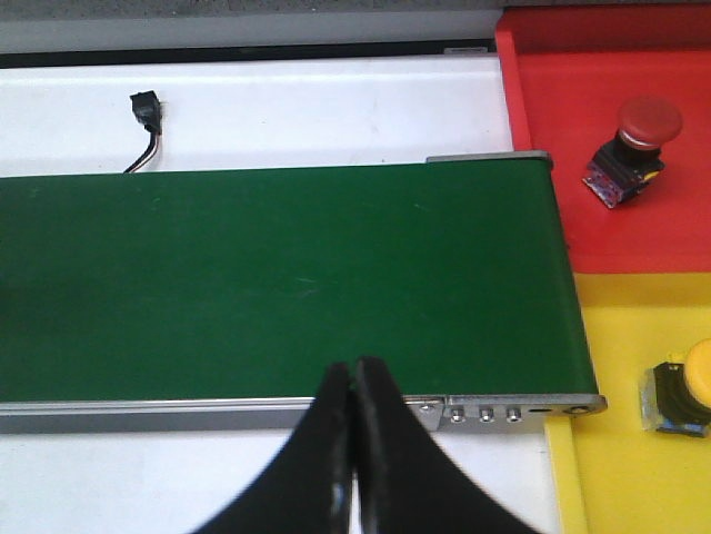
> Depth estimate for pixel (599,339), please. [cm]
~35.6 centimetres
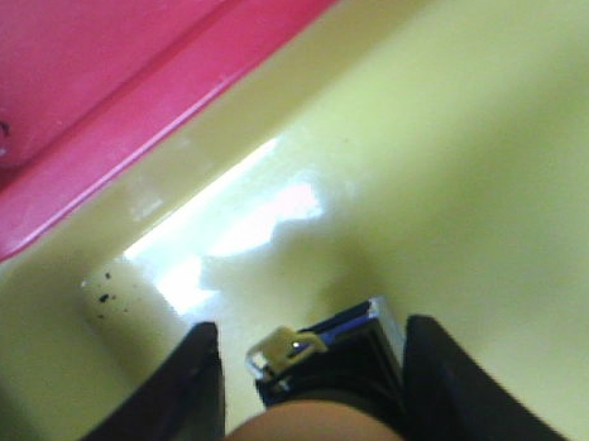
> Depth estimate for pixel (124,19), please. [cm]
~17.6 centimetres
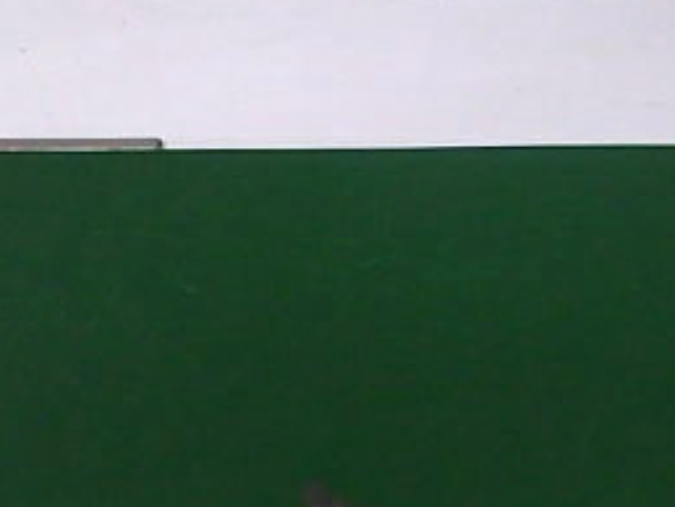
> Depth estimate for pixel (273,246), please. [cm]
~36.0 centimetres
